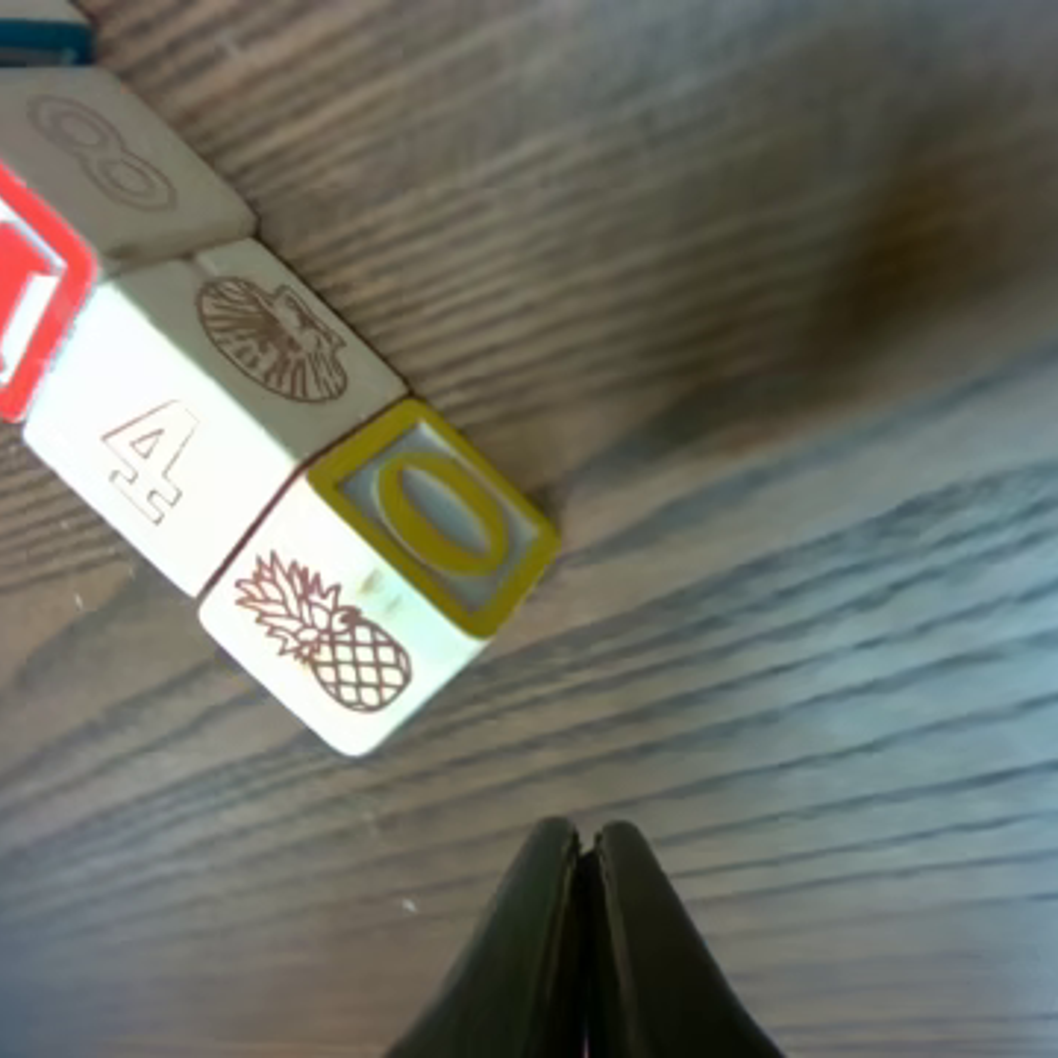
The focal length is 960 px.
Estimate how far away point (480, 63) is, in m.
0.11
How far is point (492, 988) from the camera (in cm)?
6.2
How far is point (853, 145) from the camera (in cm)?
10.5
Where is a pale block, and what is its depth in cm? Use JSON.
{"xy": [216, 377], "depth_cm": 11.1}
